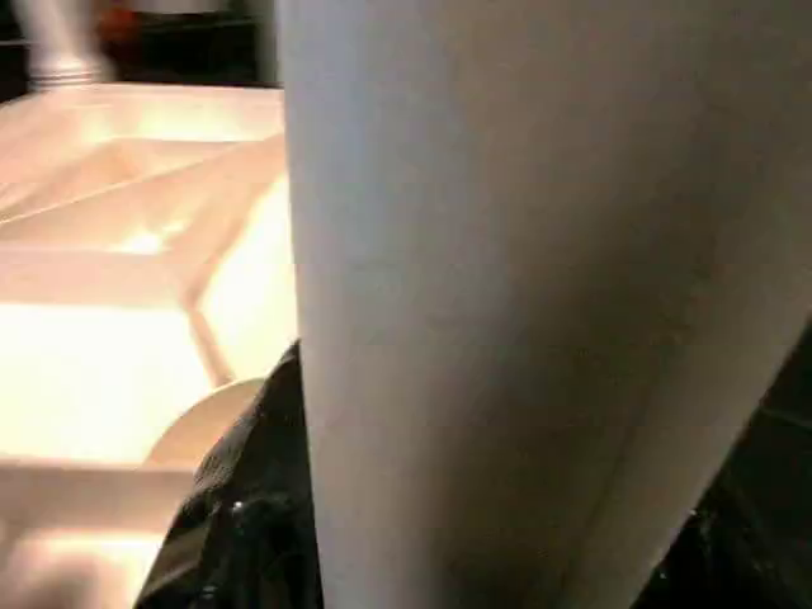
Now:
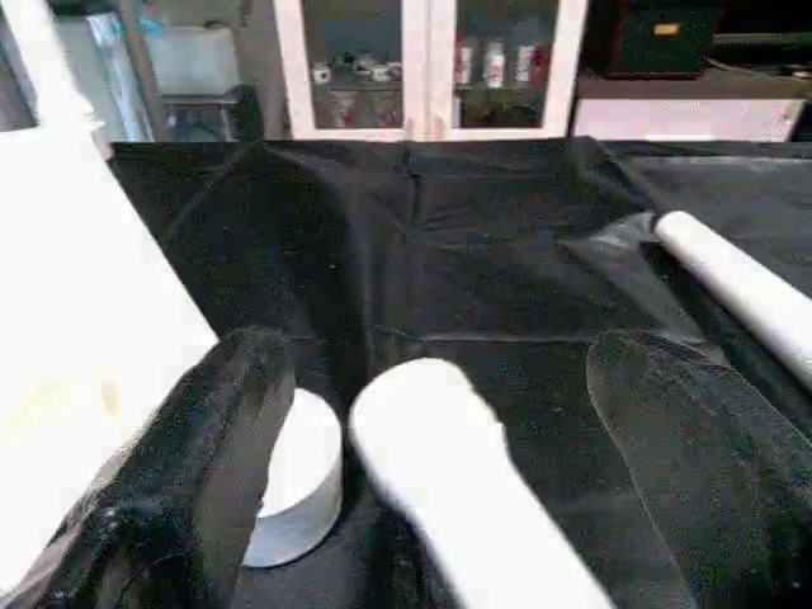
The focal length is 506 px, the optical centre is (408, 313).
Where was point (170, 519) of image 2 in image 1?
on the gripper
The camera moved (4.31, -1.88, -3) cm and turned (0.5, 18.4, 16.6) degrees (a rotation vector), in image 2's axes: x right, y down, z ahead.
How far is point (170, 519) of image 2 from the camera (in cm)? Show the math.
Match in image 1: it moves with the camera, so can't triangulate
Estimated depth ≈ 5.9 cm
